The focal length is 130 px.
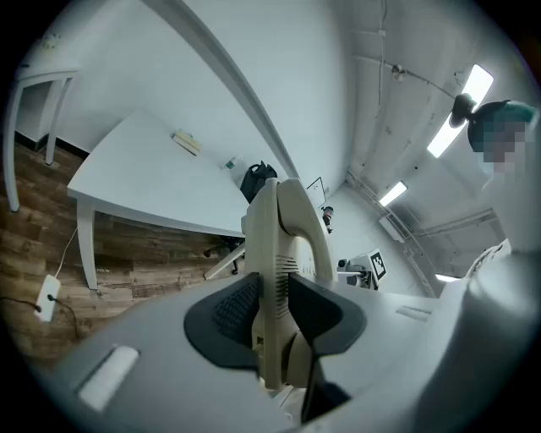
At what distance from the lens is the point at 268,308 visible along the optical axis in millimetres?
103

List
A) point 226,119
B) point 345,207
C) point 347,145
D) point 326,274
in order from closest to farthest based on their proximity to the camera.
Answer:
point 326,274
point 226,119
point 347,145
point 345,207

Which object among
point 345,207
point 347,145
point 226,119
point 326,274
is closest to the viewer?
point 326,274

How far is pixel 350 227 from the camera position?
3.977 meters

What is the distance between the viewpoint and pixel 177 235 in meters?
1.093

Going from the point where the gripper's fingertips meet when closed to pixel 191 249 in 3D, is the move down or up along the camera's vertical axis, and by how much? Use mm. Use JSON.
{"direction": "down", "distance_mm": 299}

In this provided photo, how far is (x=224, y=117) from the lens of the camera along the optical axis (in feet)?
3.546

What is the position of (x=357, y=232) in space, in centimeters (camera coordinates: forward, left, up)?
(388.4, -290.4, -60.7)

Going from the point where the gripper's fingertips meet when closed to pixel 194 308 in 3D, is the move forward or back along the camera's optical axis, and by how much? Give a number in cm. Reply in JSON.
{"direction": "back", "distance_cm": 5.6}

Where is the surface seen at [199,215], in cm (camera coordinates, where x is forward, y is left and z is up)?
(46.5, 28.7, -0.3)

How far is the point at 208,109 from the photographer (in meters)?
0.932

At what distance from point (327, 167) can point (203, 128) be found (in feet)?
9.001

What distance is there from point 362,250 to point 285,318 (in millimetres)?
4828

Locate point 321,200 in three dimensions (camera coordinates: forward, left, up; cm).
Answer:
(305.5, -123.0, 34.1)

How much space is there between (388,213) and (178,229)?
4997 millimetres

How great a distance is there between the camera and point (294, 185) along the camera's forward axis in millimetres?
119

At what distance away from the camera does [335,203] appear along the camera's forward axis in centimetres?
431.1

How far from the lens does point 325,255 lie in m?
0.109

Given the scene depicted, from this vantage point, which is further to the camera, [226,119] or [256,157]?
[256,157]

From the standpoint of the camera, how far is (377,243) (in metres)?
3.591

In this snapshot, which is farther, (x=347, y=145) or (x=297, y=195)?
(x=347, y=145)

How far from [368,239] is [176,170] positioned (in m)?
5.057

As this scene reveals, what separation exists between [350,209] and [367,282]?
15.349 ft

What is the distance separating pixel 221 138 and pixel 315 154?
1.741 meters

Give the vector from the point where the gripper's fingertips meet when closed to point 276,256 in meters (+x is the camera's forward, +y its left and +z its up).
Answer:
(0.002, 0.004, 0.015)

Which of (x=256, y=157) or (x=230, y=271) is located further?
(x=256, y=157)

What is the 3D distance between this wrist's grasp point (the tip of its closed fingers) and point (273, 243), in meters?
0.028
